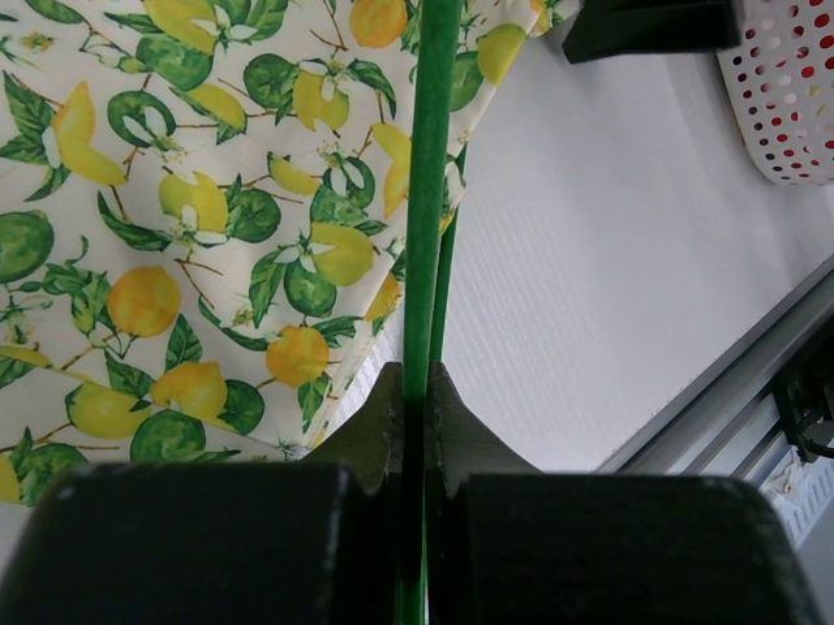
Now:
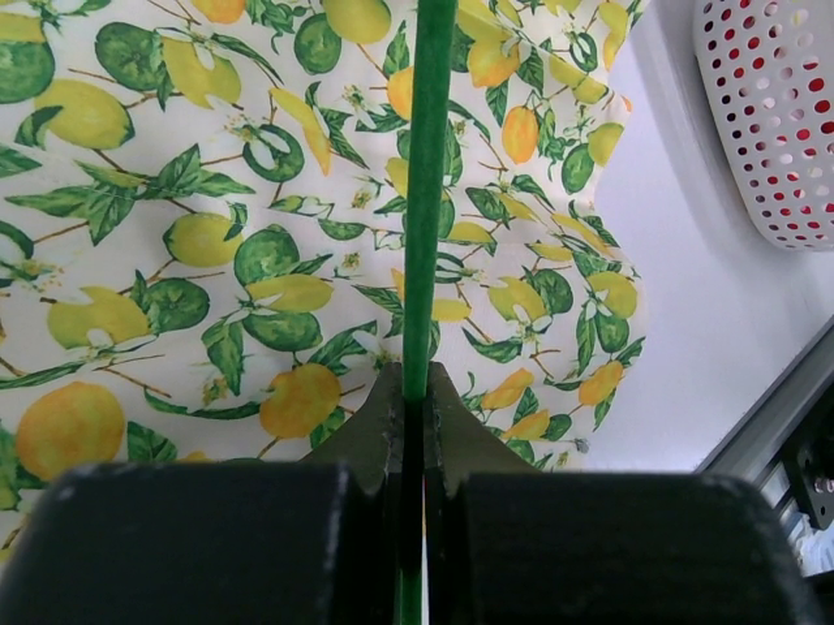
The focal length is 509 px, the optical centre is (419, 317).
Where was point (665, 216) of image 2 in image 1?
[667, 134]
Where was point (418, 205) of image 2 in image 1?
moved
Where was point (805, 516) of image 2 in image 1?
[794, 447]
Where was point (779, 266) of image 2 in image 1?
[775, 205]
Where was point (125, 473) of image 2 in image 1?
on the gripper
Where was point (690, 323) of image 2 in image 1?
[688, 240]
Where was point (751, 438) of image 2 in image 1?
[744, 365]
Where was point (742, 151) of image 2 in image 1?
[743, 81]
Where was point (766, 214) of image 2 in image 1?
[764, 144]
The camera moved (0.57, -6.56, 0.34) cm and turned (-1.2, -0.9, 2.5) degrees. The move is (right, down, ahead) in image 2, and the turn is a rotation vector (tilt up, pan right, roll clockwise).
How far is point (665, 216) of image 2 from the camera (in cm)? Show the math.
Same point in image 1: (667, 134)
Lens distortion: small
With the camera's turn undone = (667, 134) rotated by (1.2, 0.9, -2.5) degrees = (670, 109)
Disparity in y = 109 - 216 = -107 px
Pixels from centre = 109 - 317 = -208 px
Depth = (focal length · move down - pixels from centre · move ahead) / disparity = (509 · (-6.56) - (-208) · 0.34) / (-107) = (-3339.04 - (-70.72)) / (-107) = -3268.32 / (-107) = 30.5 cm
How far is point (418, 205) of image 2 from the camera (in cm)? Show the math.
Same point in image 1: it moved, so can't triangulate
Depth by eye ≈ 8.9 cm
